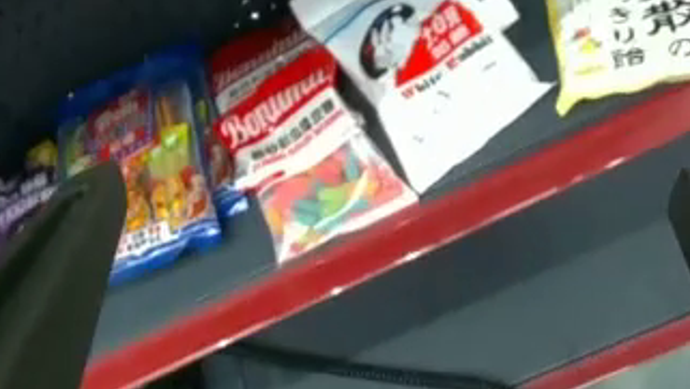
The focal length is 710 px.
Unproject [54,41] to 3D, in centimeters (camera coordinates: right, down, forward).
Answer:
(-28.2, -14.7, 70.0)

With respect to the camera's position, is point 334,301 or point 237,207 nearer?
point 237,207

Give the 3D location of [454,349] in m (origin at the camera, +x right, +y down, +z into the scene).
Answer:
(0.141, 0.201, 0.904)

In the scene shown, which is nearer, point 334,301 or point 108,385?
point 108,385

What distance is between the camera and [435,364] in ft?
2.97

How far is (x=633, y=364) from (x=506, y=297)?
0.17 m

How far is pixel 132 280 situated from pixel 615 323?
56.8 centimetres

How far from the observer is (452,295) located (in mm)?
939

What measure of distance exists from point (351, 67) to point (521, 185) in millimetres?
173

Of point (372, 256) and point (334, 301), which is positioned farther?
point (334, 301)

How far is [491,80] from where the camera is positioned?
574 mm

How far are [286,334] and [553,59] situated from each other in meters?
0.57

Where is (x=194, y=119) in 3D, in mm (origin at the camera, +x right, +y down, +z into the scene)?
(-140, -68, 671)

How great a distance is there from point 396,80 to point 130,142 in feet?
0.86

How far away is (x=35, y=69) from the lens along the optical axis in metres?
0.72

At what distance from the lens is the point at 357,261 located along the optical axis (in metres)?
0.59

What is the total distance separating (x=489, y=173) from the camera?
1.866 ft

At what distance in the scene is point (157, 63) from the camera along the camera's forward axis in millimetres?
717

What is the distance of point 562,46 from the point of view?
0.57m

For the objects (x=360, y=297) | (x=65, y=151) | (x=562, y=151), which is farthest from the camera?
(x=360, y=297)

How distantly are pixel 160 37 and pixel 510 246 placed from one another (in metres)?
0.51

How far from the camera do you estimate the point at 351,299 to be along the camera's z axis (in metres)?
0.99

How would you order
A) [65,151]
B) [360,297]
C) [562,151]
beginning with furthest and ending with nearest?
[360,297]
[65,151]
[562,151]
